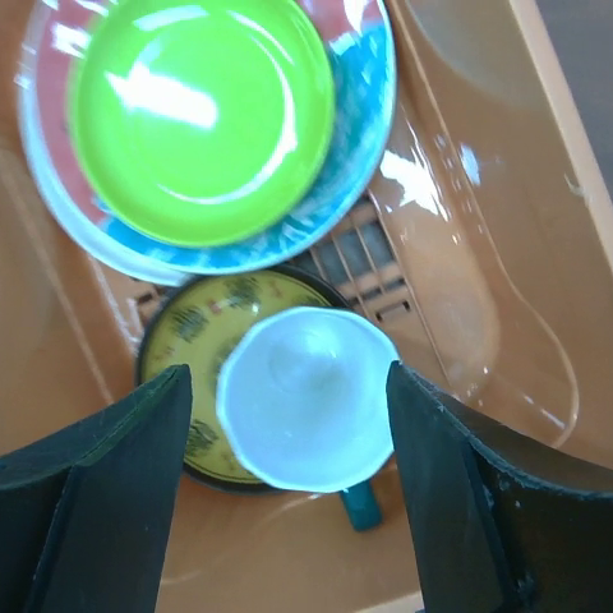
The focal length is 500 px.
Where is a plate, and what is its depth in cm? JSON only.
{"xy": [201, 102], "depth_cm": 28.0}
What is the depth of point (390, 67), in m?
0.28
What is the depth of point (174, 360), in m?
0.32
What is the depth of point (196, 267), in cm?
30.2
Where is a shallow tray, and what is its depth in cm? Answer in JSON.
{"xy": [482, 249], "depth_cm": 30.0}
